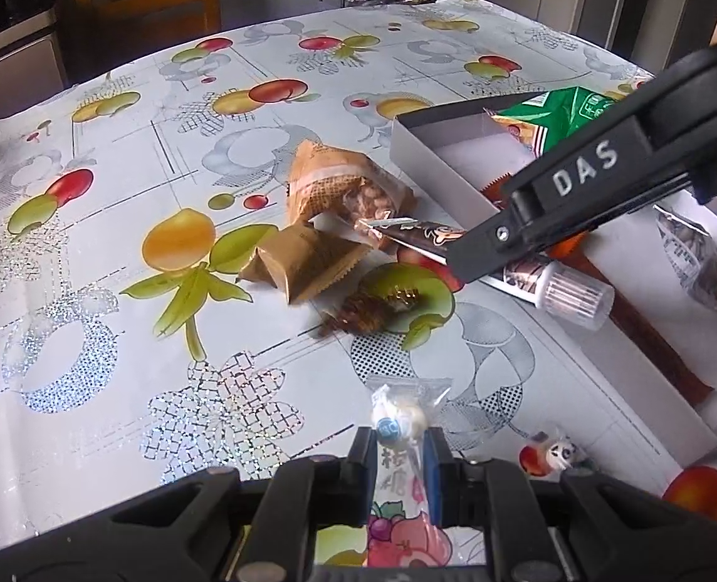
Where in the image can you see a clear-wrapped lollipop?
(402, 420)

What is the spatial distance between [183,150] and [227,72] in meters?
0.179

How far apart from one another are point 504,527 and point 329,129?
0.372 metres

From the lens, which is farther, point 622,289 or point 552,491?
point 622,289

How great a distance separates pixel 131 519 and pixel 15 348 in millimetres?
241

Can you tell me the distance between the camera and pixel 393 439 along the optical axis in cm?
14.2

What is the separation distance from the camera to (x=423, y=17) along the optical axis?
654 millimetres

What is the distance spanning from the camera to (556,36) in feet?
1.858

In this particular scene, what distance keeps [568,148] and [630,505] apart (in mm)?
83

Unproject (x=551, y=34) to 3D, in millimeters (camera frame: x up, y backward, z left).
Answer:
(390, -572, -277)

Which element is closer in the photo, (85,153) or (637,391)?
(637,391)

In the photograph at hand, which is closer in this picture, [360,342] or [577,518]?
[577,518]

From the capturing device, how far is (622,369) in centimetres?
20.6

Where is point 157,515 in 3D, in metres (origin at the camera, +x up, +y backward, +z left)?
(-0.041, -0.073, 0.038)

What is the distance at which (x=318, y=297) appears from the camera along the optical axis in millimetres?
261

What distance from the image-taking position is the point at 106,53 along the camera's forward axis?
1086mm

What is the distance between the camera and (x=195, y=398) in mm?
218

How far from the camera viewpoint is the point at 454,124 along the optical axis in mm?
358
